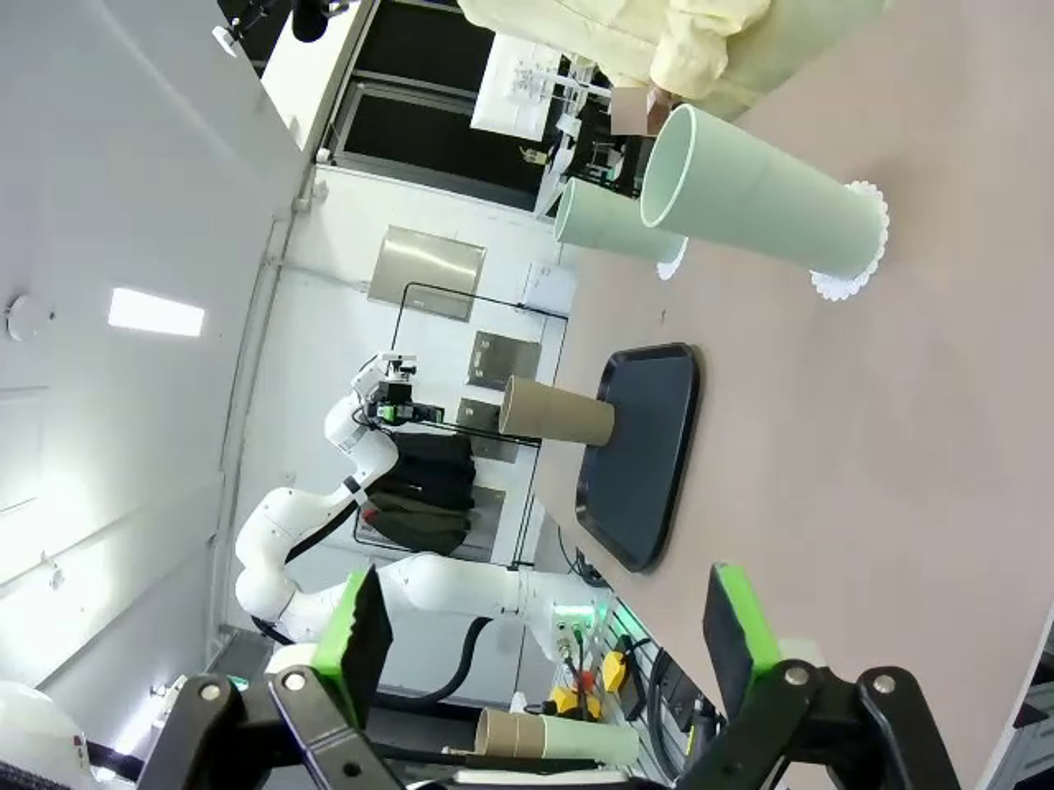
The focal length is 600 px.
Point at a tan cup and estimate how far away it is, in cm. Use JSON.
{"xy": [536, 410], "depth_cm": 83.0}
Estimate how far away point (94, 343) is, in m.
2.022
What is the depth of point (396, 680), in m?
4.400
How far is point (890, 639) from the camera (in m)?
0.282
